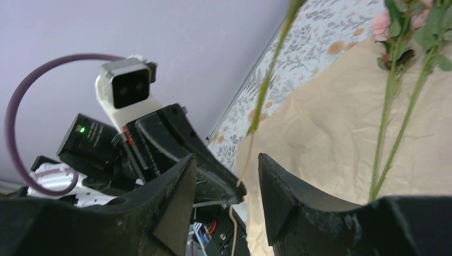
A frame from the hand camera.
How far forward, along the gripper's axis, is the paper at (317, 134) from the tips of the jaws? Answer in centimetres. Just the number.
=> 21.6
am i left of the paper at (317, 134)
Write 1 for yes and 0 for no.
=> 1
